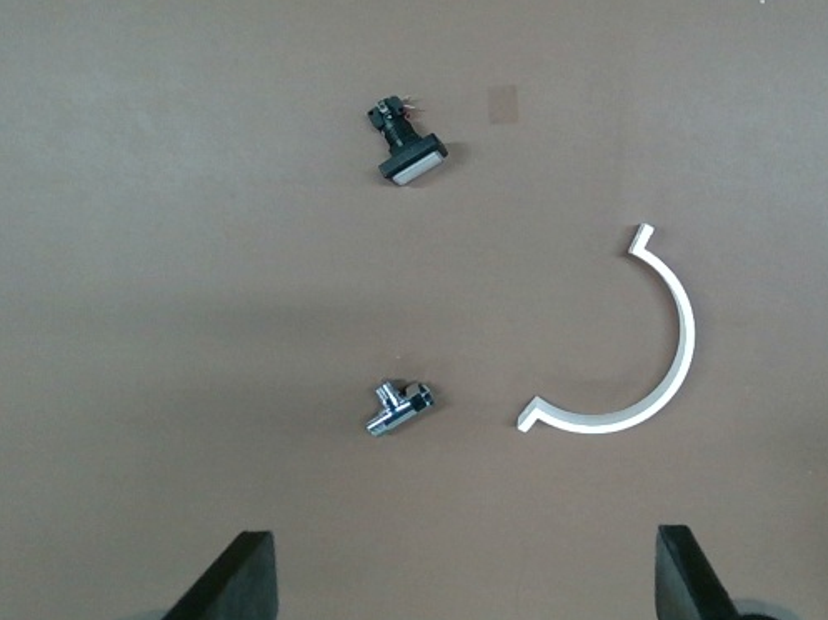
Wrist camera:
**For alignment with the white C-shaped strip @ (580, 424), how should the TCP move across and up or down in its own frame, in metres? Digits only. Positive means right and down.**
[0.068, 0.074]

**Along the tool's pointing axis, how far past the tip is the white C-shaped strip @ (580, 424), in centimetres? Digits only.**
36.8

